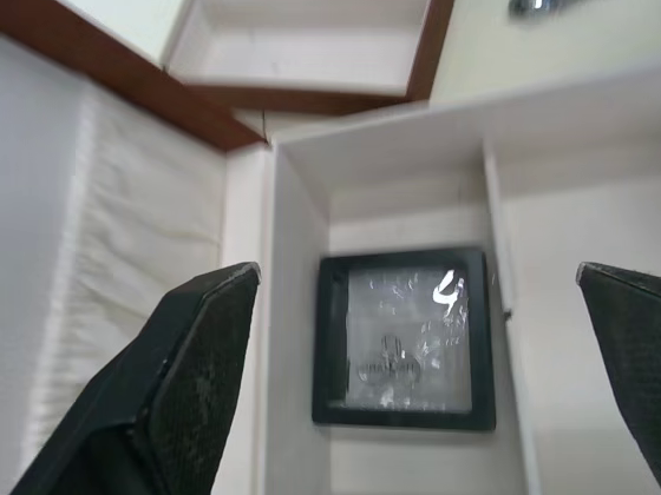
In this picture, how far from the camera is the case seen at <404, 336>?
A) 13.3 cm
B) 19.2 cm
B
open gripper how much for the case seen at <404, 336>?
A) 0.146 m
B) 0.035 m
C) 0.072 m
C
